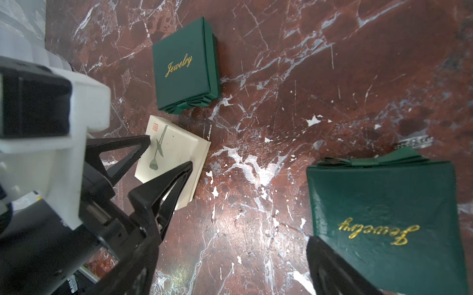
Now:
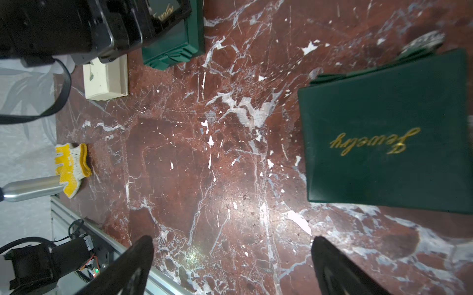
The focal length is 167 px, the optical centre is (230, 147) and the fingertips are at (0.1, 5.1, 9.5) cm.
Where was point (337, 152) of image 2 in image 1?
[345, 234]
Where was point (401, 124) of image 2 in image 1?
[403, 220]
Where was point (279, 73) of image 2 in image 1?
[285, 138]
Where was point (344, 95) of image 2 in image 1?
[351, 184]
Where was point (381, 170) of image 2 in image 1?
[386, 258]
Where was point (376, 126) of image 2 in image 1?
[380, 217]
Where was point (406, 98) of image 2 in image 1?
[406, 197]
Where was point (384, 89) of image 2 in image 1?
[387, 185]
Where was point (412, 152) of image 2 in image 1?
[412, 246]
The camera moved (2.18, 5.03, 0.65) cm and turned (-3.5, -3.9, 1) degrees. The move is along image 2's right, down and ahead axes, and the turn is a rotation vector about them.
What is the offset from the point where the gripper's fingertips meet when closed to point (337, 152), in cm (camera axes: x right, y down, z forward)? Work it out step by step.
Match in image 1: (345, 234)
Lens distortion: small
Without the rotation = (345, 234) rotated by (3.5, 3.9, -1) degrees = (360, 223)
Disparity in y = 223 − 152 = 71 px
Pixels from centre = 223 − 147 = 76 px
Depth = (focal length × move down − pixels from centre × move ahead) ÷ disparity = (167 × 5.03 − 76 × 0.65) ÷ 71 = (840.01 − 49.4) ÷ 71 = 790.61 ÷ 71 = 11.1 cm
Right of the camera = (x − centre x) × depth ÷ focal length = (337 − 230) × 11.1 ÷ 167 = 7.1 cm
Down from the camera = (y − centre y) × depth ÷ focal length = (152 − 147) × 11.1 ÷ 167 = 0.3 cm
From the fingertips = (right, down, depth) − fingertips = (7.1, 0.3, 11.1) − (0.1, 5.1, 9.5) = (7.0, -4.8, 1.6) cm
Would the fingertips close on that exact spot? no
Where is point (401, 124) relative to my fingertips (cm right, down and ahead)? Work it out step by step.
Match in image 1: (403, 220)
Lens distortion: small
Without the rotation = (403, 220) rotated by (3.5, 3.9, -1) degrees = (425, 210)
Disparity in y = 210 − 124 = 86 px
Pixels from centre = 210 − 147 = 63 px
Depth = (focal length × move down − pixels from centre × move ahead) ÷ disparity = (167 × 5.03 − 63 × 0.65) ÷ 86 = (840.01 − 40.95) ÷ 86 = 799.06 ÷ 86 = 9.3 cm
Right of the camera = (x − centre x) × depth ÷ focal length = (401 − 230) × 9.3 ÷ 167 = 9.5 cm
Down from the camera = (y − centre y) × depth ÷ focal length = (124 − 147) × 9.3 ÷ 167 = -1.3 cm
From the fingertips = (right, down, depth) − fingertips = (9.5, -1.3, 9.3) − (0.1, 5.1, 9.5) = (9.4, -6.4, -0.2) cm
Would the fingertips close on that exact spot? no
